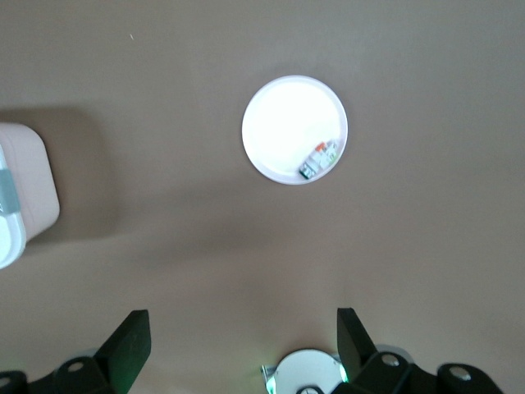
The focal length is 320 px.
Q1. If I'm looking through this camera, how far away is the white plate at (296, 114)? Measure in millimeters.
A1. About 563 millimeters.

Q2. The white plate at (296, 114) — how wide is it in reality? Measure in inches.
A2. About 7.3 inches.

